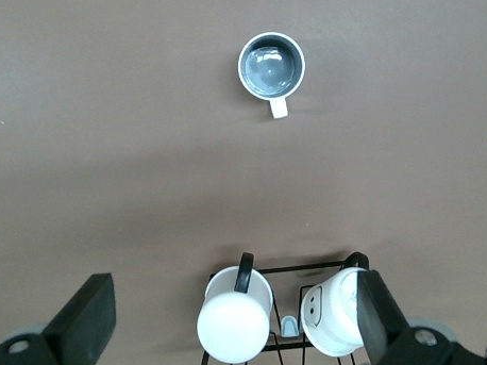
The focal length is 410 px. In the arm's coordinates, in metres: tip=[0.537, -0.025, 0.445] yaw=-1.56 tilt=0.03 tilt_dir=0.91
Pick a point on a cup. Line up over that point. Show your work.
Cup: at (271, 59)
Where the gripper would land: (259, 139)
Offset right in the image ≈ 0.018 m
Offset up in the image ≈ 0.117 m
Image right, in the arm's axes = (cos(yaw), sin(yaw)) = (cos(-1.56), sin(-1.56)) = (0.011, -1.000)
Image up, in the arm's axes = (-sin(yaw), cos(yaw)) = (1.000, 0.011)
Move = offset right × image right + offset up × image up = 0.018 × (0.011, -1.000) + 0.117 × (1.000, 0.011) = (0.117, -0.017) m
Target = tip + move = (0.537, -0.025) + (0.117, -0.017) = (0.654, -0.042) m
Distance to move = √(0.117² + (-0.017)²) = 0.118 m
Already lined up (within 0.02 m)? 0.118 ≥ 0.02, so no
